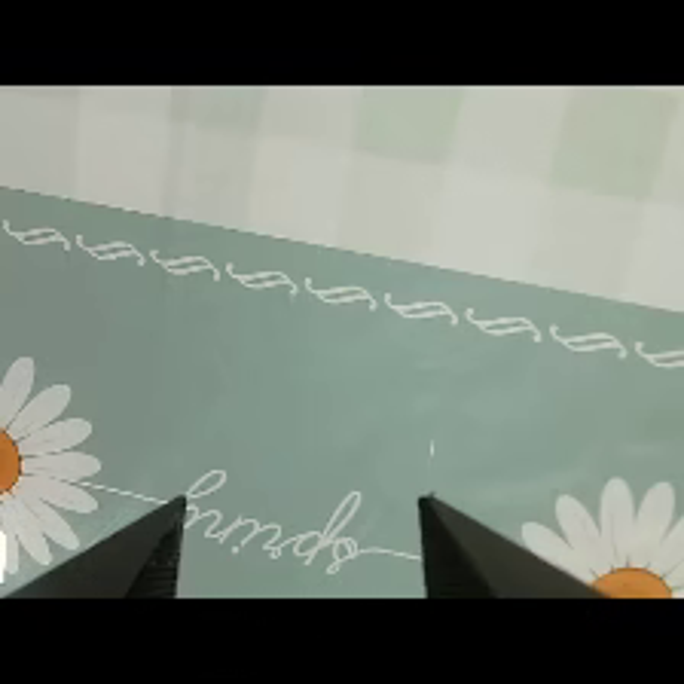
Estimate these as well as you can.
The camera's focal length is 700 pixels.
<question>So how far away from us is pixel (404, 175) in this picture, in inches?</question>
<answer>That's 11.5 inches.</answer>
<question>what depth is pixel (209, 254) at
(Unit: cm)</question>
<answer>Depth: 31.3 centimetres.</answer>
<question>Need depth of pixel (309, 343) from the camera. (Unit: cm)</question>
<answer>It's roughly 31.6 centimetres from the lens.</answer>
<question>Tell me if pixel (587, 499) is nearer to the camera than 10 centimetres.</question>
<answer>no</answer>
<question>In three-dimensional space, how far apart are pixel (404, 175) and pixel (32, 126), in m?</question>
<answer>Around 0.165 metres.</answer>
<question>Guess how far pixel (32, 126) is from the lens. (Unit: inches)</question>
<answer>Roughly 12.2 inches.</answer>
